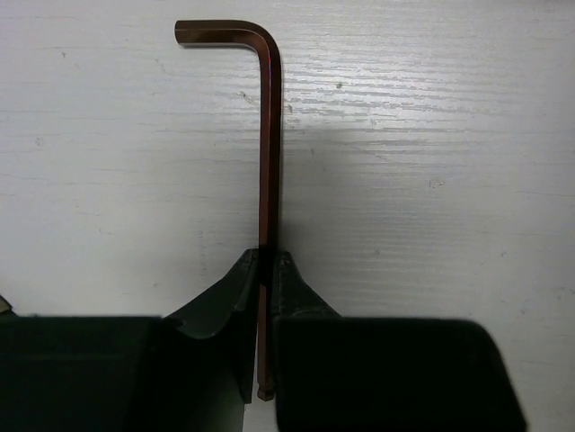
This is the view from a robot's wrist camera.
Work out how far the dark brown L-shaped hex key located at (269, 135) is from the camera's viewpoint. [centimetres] 14.0 cm.
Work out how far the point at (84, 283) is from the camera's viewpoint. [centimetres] 16.4 cm.
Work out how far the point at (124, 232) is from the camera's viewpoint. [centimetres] 15.6 cm.
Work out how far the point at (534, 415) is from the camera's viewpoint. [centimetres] 15.5 cm.
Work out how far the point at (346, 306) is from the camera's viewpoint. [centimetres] 15.3 cm.
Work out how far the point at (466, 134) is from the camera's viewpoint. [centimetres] 13.3 cm.
